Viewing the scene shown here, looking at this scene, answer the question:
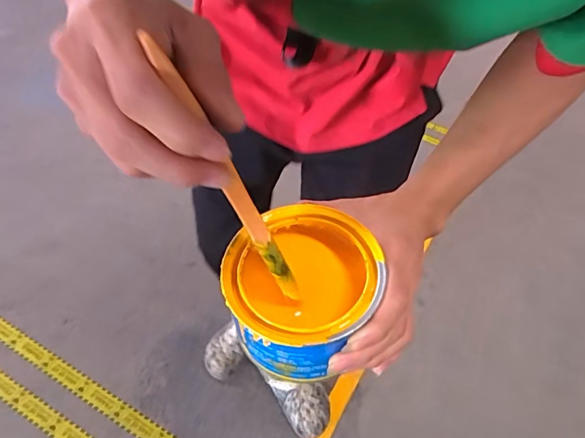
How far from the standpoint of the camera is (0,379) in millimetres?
1084

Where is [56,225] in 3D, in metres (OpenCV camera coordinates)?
(-0.785, 0.022, 1.483)

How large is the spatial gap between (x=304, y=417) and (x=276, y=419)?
0.239ft

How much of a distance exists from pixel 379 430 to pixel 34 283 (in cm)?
103.5

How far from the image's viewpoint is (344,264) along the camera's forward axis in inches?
13.05

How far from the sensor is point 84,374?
111.0cm

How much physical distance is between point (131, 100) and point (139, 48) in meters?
0.02

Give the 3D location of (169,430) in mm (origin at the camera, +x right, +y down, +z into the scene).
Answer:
(-287, 494, 1040)

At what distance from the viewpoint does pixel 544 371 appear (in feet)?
4.29

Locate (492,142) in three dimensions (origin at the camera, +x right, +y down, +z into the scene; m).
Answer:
(0.173, -0.066, 0.386)

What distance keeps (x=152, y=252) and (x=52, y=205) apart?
47.4 cm

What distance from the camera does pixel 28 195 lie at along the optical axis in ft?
5.44

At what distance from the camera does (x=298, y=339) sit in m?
0.27

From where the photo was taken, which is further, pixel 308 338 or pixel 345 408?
pixel 345 408

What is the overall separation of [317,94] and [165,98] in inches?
15.34

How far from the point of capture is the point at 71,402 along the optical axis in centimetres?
106.7

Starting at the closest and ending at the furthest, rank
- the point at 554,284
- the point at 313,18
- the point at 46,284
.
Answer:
the point at 313,18 < the point at 46,284 < the point at 554,284

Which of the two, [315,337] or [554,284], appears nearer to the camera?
[315,337]

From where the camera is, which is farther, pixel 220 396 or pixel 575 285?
pixel 575 285

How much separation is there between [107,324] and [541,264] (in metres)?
1.40

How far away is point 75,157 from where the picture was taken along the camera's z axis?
1.74 metres

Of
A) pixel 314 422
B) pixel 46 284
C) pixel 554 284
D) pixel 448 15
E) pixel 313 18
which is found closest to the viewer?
pixel 448 15

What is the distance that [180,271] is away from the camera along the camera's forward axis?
4.397 feet
